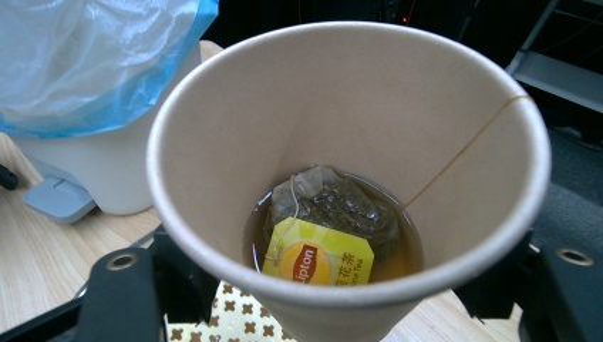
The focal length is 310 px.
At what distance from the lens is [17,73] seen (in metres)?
0.21

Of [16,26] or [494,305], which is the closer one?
[494,305]

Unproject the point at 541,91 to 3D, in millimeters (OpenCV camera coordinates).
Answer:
(1304, -432, 1656)

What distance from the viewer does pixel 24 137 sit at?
0.896ft

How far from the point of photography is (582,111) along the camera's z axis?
1.62 m

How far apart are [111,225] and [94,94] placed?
0.17 meters

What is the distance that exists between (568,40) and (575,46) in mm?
45

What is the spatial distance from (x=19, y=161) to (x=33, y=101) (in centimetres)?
24.4

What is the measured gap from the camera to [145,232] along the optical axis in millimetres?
335

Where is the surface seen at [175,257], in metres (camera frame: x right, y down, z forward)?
(-0.028, 0.019, 0.069)

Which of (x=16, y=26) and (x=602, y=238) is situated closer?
(x=16, y=26)

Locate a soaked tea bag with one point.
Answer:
[334, 204]

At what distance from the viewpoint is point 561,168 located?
1.46 m

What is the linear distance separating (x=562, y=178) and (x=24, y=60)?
6.048ft

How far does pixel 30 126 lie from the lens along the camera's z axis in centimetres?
23.8

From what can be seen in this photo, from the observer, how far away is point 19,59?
0.20 m

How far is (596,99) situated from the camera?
1410 mm
